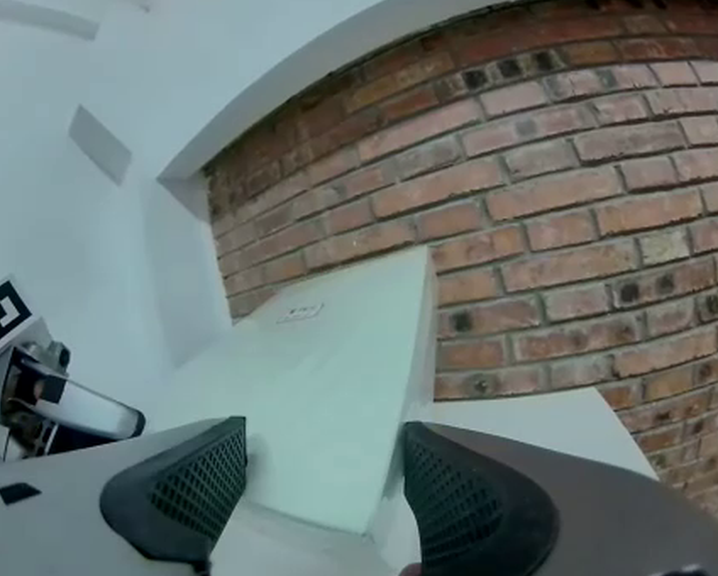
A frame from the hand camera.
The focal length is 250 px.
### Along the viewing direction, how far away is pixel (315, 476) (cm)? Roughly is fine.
Approximately 8cm.

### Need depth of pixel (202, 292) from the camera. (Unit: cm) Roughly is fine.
Roughly 61cm.

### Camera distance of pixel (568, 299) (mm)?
Estimated at 352mm.

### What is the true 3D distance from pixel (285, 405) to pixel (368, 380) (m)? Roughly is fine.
~0.04m

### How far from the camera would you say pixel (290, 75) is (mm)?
I'd say 380mm.

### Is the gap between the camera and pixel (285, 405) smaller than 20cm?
yes

